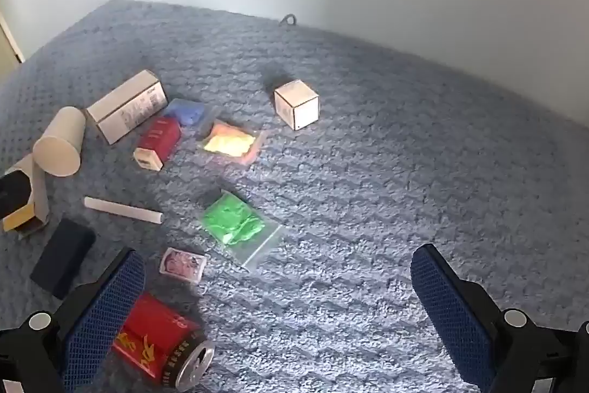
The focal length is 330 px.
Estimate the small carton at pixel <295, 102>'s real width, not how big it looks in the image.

52 mm

